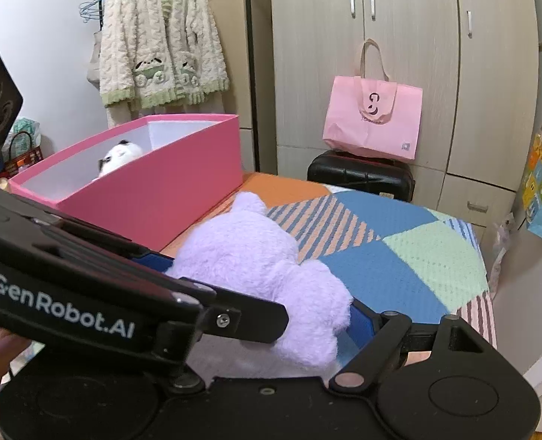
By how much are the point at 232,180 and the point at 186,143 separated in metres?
0.12

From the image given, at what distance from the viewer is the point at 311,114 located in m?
1.02

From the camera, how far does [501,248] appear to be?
79.5cm

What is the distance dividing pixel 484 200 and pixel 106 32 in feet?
5.17

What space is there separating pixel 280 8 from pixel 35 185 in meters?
1.02

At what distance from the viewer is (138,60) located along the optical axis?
2.707 feet

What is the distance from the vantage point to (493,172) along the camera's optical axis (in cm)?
81.3

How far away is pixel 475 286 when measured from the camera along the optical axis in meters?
0.23

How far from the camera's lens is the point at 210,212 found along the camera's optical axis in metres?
0.37

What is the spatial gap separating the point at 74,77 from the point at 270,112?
110.0 cm

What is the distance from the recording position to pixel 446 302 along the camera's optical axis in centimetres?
21.7

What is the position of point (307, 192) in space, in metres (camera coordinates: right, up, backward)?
(0.055, 0.041, -0.412)

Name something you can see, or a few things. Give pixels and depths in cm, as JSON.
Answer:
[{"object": "black-and-white plush", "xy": [120, 156], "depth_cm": 31.2}, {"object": "pink tote bag", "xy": [374, 117], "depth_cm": 82.9}, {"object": "black suitcase", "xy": [361, 173], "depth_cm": 84.9}, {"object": "pink box", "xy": [152, 199], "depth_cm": 26.7}]

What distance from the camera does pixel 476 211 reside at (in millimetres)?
914

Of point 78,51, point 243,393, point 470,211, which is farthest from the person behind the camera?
point 78,51

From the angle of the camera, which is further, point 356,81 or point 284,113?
point 284,113

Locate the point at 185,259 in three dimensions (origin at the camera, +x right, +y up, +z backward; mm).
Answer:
(-39, -18, -123)

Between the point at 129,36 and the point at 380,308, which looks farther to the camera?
the point at 129,36
